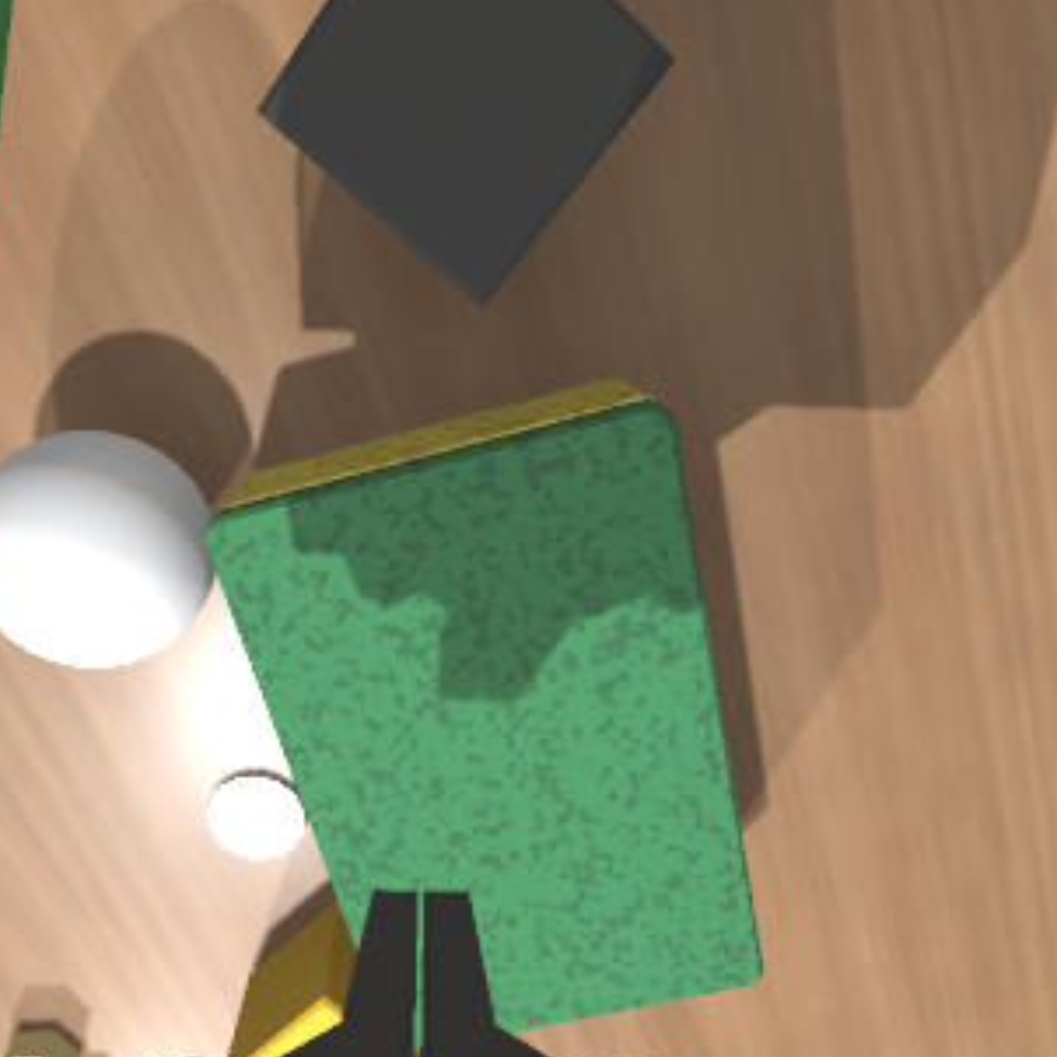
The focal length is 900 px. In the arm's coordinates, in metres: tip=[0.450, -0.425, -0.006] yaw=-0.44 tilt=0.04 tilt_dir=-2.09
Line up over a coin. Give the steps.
Coin: at (257, 817)
Spot straight below the gripper: (424, 776)
Offset right in the picture ≈ -0.037 m
Offset up in the picture ≈ -0.030 m
Picture right, in the arm's axes = (cos(yaw), sin(yaw)) = (cos(-0.44), sin(-0.44)) = (0.905, -0.426)
Picture up, in the arm's axes = (-sin(yaw), cos(yaw)) = (0.426, 0.905)
Move = offset right × picture right + offset up × picture up = -0.037 × (0.905, -0.426) + (-0.030) × (0.426, 0.905) = (-0.046, -0.011) m
New position = tip + move = (0.450, -0.425) + (-0.046, -0.011) = (0.404, -0.436) m
Distance to move = √((-0.046)² + (-0.011)²) = 0.047 m
Lined up before the move (within 0.02 m)? 0.047 ≥ 0.02, so no
